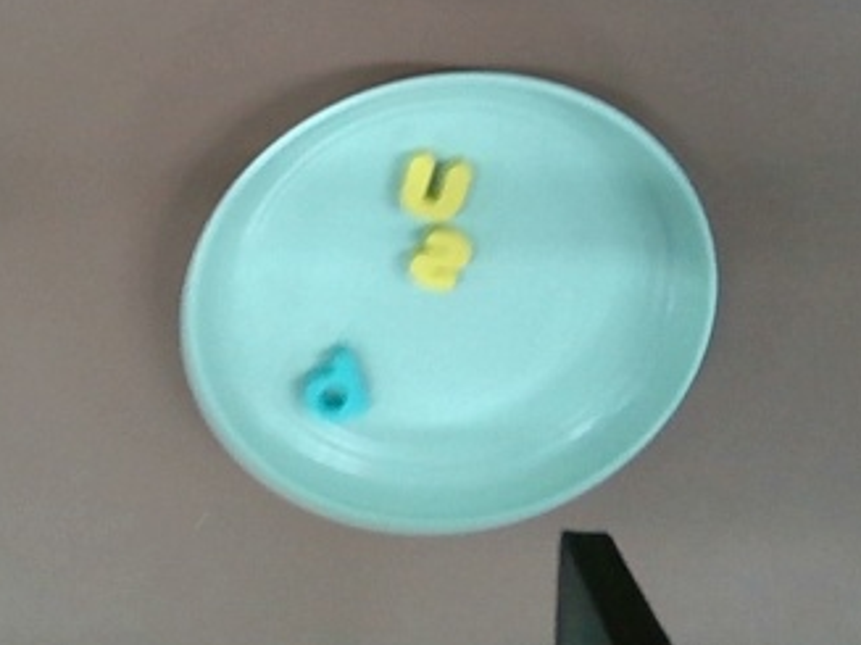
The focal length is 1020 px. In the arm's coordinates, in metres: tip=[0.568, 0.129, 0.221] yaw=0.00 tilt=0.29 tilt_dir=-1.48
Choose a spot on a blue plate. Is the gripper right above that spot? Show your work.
Blue plate: at (401, 390)
Going straight down, the gripper lands at: (281, 130)
Offset right in the image: about 0.045 m
Offset up in the image: about -0.123 m
Image right, in the arm's axes = (cos(yaw), sin(yaw)) = (cos(0.00), sin(0.00)) = (1.000, 0.000)
Image up, in the arm's axes = (-sin(yaw), cos(yaw)) = (0.000, 1.000)
Move = offset right * image right + offset up * image up = 0.045 * (1.000, 0.000) + (-0.123) * (0.000, 1.000) = (0.045, -0.123) m
New position = tip + move = (0.568, 0.129) + (0.045, -0.123) = (0.613, 0.006) m
Distance to move = sqrt(0.045^2 + (-0.123)^2) = 0.131 m
Lined up (within 0.02 m)? 0.131 >= 0.02, so no
